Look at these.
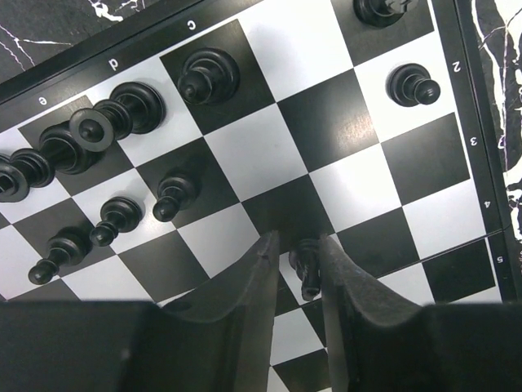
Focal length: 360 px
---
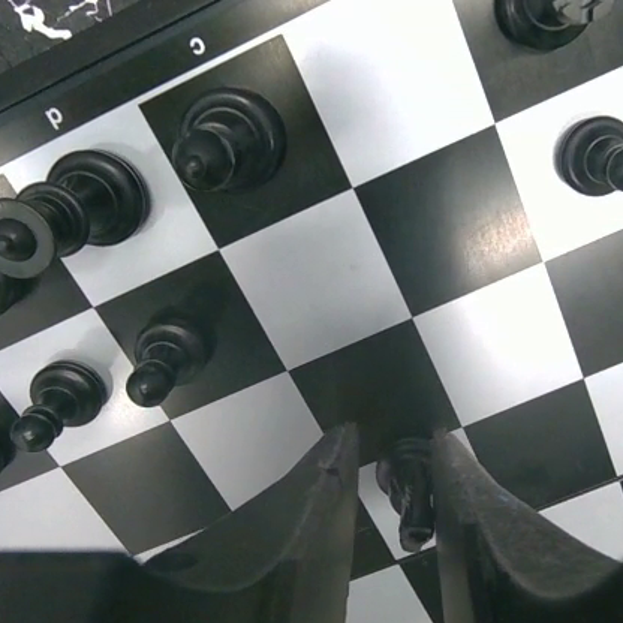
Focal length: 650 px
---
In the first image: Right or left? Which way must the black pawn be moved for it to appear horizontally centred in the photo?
right

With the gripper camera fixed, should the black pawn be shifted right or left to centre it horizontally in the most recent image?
right

